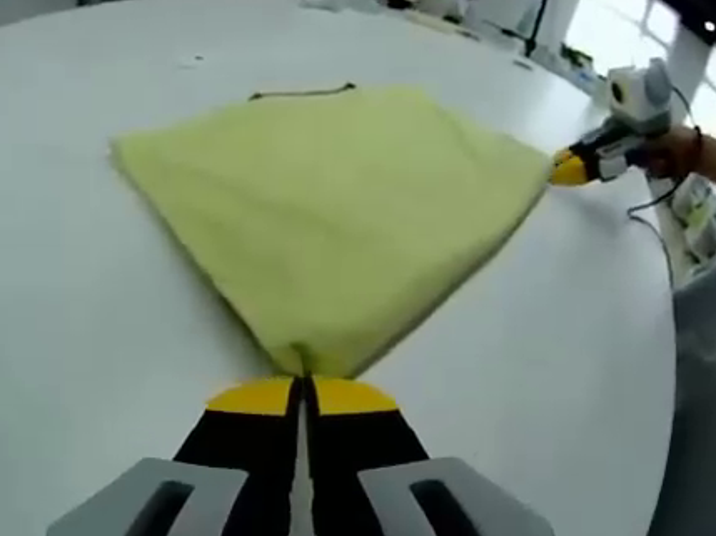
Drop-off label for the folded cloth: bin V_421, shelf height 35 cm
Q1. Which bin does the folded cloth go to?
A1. V_421

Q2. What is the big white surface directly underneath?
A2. The yellow-green cloth

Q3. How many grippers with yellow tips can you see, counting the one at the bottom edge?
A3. Two

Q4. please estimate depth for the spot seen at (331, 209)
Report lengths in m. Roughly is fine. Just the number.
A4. 0.20

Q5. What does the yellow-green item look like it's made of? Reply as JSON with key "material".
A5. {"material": "fabric"}

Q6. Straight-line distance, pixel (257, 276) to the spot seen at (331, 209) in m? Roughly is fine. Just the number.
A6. 0.07

